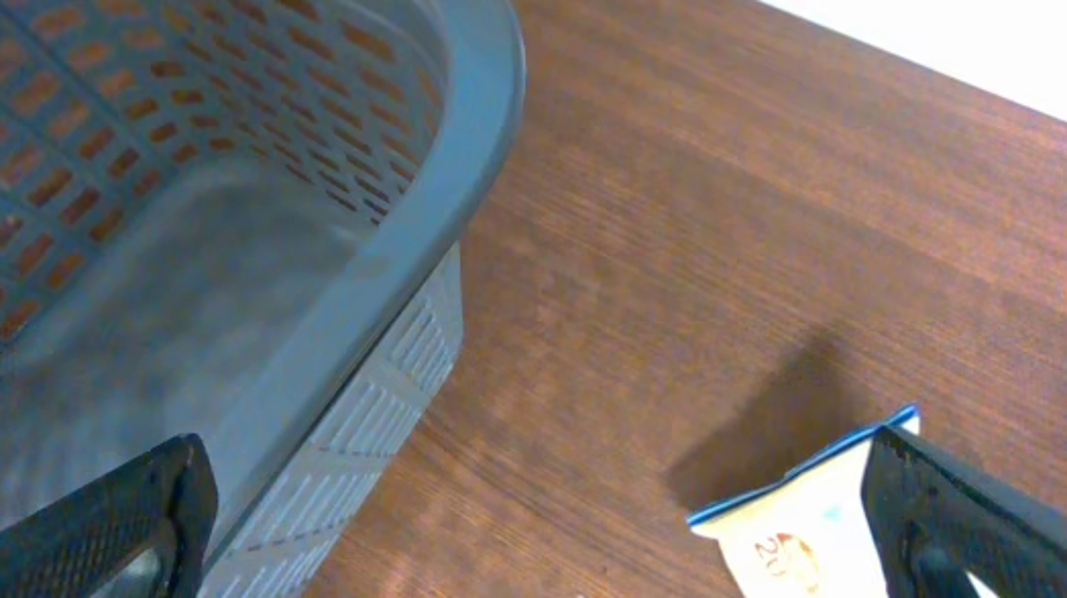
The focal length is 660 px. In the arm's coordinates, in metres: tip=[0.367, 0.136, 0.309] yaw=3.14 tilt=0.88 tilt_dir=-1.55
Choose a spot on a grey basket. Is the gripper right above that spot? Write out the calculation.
Grey basket: pixel (208, 47)
Going straight down, the gripper lands at: (559, 512)
Gap right in the image ~ -0.177 m
Gap up in the image ~ 0.216 m
Image right, in the arm's axes = (cos(yaw), sin(yaw)) = (cos(3.14), sin(3.14)) = (-1.000, 0.002)
Image up, in the arm's axes = (-sin(yaw), cos(yaw)) = (-0.002, -1.000)
Move = gap right * image right + gap up * image up = -0.177 * (-1.000, 0.002) + 0.216 * (-0.002, -1.000) = (0.177, -0.216) m
Target = tip + move = (0.367, 0.136) + (0.177, -0.216) = (0.544, -0.080) m
Length of the move = sqrt(0.177**2 + (-0.216)**2) = 0.279 m
Lined up (within 0.02 m)? 0.279 >= 0.02, so no
